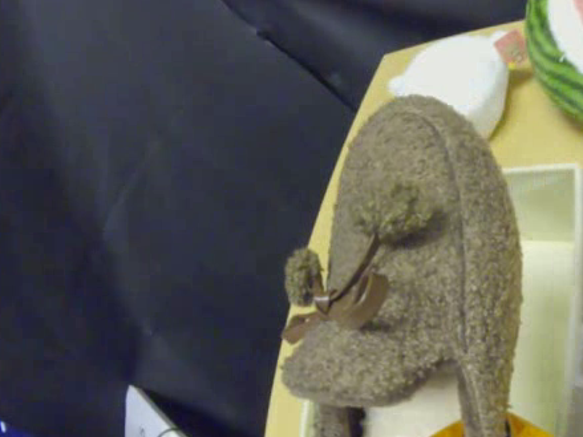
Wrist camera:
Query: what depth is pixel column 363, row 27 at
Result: 82.5 centimeters
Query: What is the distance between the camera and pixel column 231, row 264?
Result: 106.9 centimeters
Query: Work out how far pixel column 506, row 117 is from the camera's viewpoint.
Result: 48.3 centimeters
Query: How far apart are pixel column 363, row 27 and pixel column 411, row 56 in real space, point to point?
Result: 16.6 centimeters
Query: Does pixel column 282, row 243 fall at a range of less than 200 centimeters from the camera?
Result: Yes
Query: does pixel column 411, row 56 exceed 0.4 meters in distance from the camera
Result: Yes
